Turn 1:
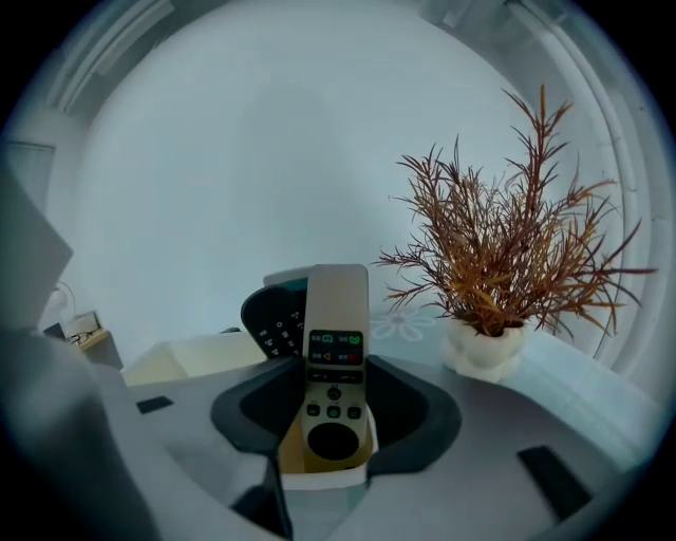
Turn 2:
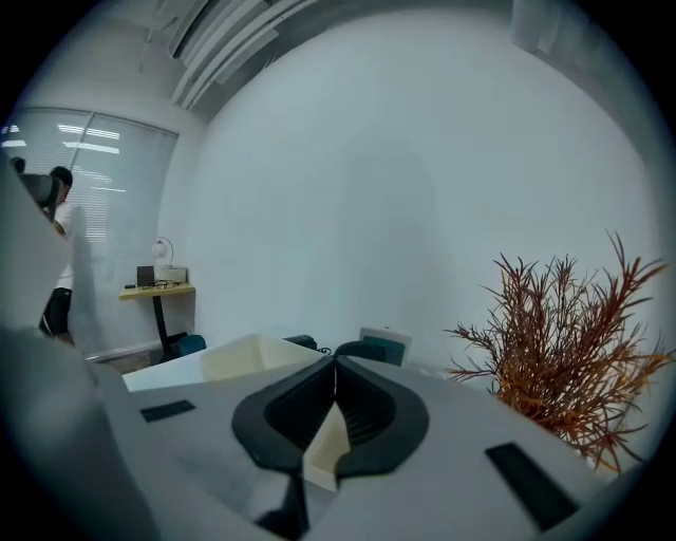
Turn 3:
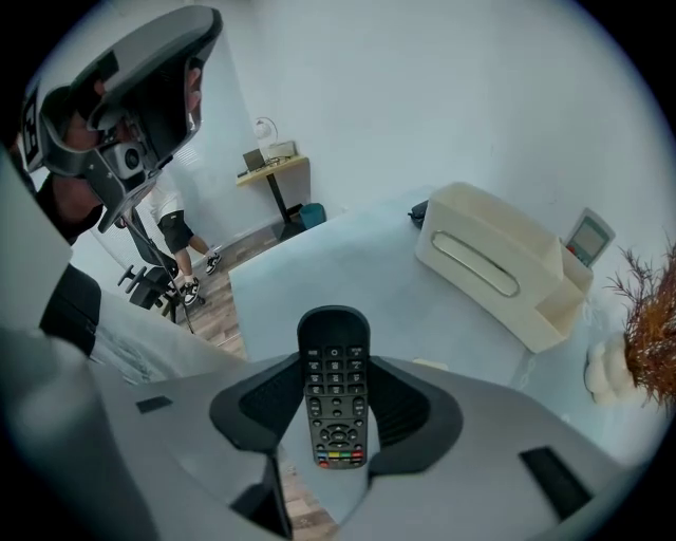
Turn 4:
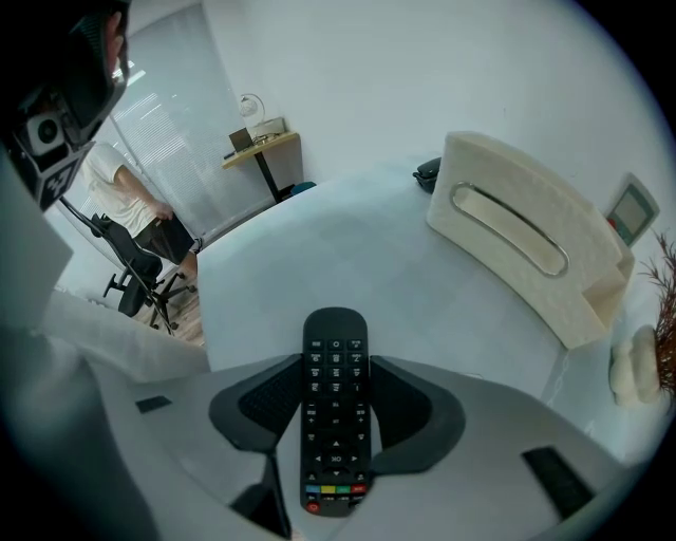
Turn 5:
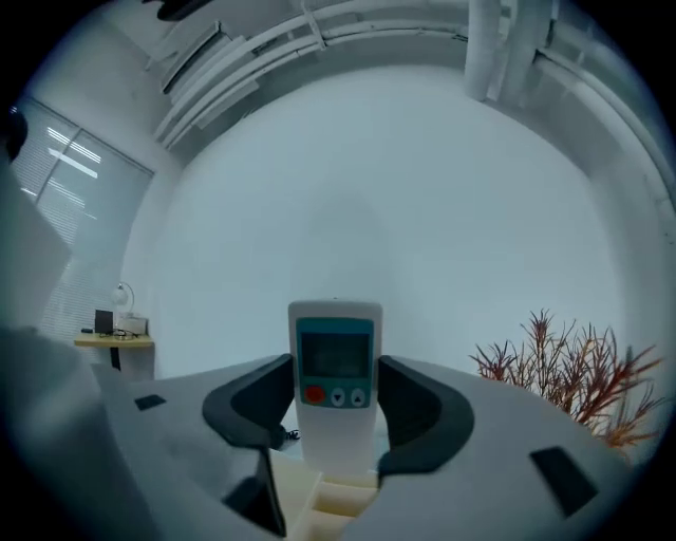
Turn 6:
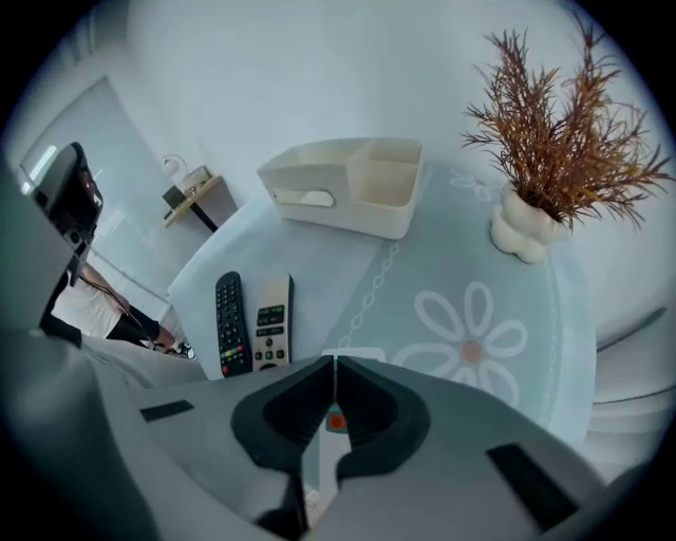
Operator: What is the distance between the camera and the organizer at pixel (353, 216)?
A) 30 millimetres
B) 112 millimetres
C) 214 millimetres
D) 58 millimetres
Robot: C
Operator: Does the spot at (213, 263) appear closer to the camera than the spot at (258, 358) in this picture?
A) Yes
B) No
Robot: B
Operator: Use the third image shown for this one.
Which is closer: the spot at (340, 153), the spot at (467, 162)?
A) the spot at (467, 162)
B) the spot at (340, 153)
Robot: A
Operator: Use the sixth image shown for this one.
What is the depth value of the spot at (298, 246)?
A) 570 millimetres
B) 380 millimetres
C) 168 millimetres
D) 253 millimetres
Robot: D
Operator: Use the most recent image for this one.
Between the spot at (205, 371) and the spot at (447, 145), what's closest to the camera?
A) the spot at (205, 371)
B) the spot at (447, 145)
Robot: A
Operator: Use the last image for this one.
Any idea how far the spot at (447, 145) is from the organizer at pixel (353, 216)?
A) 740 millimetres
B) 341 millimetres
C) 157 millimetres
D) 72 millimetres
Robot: B
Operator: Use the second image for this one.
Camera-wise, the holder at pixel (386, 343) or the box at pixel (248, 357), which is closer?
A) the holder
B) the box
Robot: A
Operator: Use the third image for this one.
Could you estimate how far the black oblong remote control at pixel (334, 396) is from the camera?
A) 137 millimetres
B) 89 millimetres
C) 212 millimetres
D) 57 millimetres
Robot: B
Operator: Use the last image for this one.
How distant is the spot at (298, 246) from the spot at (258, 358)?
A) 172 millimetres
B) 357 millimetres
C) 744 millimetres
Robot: A
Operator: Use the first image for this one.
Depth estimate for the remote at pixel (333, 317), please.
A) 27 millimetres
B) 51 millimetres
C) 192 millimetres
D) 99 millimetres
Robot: D
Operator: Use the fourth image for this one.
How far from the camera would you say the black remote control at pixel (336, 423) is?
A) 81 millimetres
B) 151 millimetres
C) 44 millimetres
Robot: A
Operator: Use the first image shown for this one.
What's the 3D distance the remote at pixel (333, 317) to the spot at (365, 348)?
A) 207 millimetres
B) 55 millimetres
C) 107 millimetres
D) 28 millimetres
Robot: D
